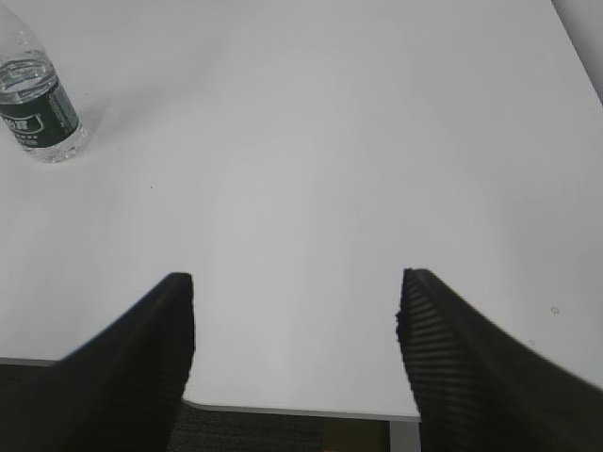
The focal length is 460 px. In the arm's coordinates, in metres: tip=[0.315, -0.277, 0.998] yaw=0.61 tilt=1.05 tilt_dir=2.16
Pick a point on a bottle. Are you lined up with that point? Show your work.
Bottle: pixel (39, 113)
Where the gripper would land if lowered vertically: (283, 449)
Gap right in the image ≈ -0.206 m
Gap up in the image ≈ 0.249 m
Image right, in the arm's axes = (cos(yaw), sin(yaw)) = (cos(0.61), sin(0.61)) = (0.820, 0.573)
Image up, in the arm's axes = (-sin(yaw), cos(yaw)) = (-0.573, 0.820)
Move = gap right · image right + gap up · image up = -0.206 · (0.820, 0.573) + 0.249 · (-0.573, 0.820) = (-0.312, 0.086) m
Target = tip + move = (0.315, -0.277) + (-0.312, 0.086) = (0.003, -0.191) m
Length of the move = √((-0.312)² + 0.086²) = 0.324 m
Lined up (within 0.02 m)? 0.324 ≥ 0.02, so no
